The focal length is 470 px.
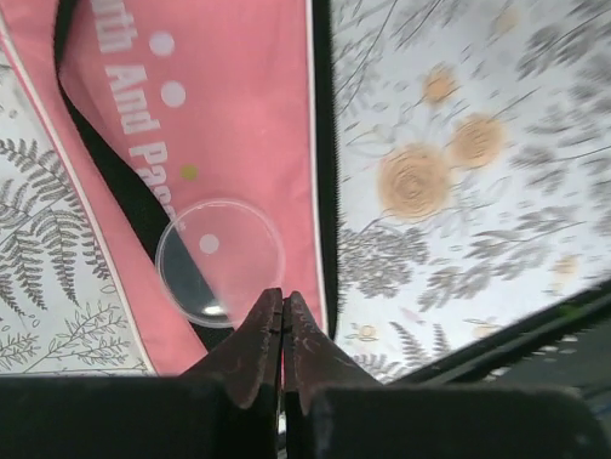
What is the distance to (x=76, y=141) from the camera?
0.735ft

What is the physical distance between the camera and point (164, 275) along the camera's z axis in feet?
0.795

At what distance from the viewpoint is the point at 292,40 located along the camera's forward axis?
23.4 centimetres

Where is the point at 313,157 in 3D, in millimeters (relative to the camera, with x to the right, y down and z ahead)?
(4, -37, 244)

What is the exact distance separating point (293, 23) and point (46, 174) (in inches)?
5.86

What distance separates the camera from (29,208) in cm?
24.5

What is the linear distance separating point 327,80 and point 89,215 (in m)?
0.138

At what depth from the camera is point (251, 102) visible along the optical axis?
9.29 inches

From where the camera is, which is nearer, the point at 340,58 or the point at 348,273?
the point at 340,58

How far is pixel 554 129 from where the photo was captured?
0.274 m

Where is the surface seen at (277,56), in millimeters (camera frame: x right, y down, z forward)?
(-14, -85, 234)

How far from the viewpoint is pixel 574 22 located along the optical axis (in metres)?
0.263

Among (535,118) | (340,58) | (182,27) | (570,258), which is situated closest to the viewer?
(182,27)

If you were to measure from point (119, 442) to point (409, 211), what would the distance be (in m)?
0.249

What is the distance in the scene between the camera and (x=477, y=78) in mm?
262

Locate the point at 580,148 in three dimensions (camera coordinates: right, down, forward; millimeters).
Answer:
(159, -47, 278)

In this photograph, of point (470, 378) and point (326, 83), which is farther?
point (470, 378)

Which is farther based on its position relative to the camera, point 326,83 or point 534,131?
point 534,131

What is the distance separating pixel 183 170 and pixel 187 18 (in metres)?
0.072

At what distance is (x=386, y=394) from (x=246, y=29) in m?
0.223

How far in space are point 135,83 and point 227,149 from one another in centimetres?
5.4

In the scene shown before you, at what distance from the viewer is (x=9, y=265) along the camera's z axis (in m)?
0.249

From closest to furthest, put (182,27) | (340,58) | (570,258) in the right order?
(182,27) → (340,58) → (570,258)
